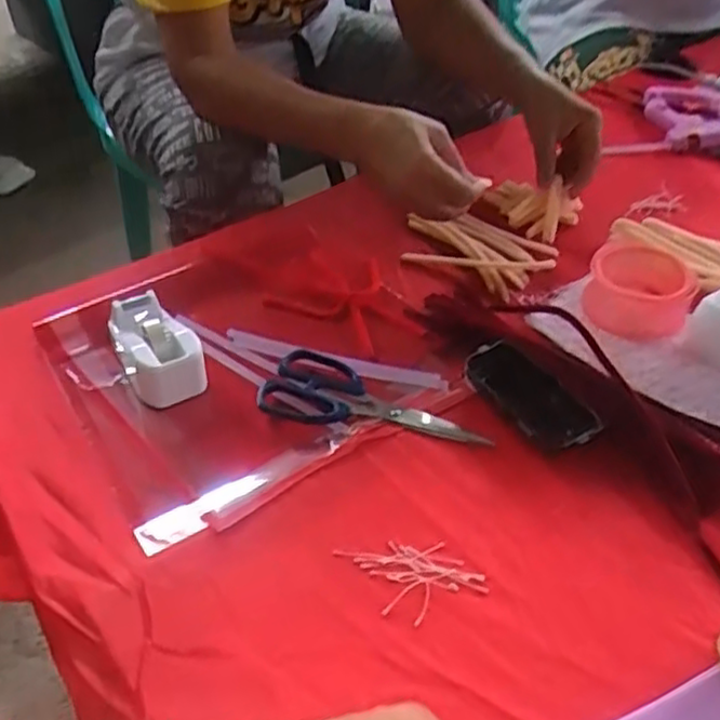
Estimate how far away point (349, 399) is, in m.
0.58
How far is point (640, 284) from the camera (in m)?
0.64
